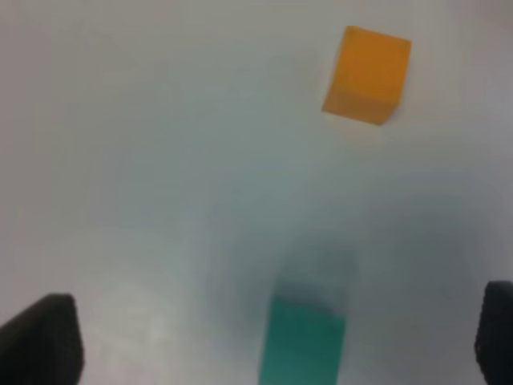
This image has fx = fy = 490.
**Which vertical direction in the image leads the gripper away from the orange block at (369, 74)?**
down

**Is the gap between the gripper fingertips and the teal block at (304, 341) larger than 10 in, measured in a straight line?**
nope

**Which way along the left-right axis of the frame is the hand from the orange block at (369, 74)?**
left

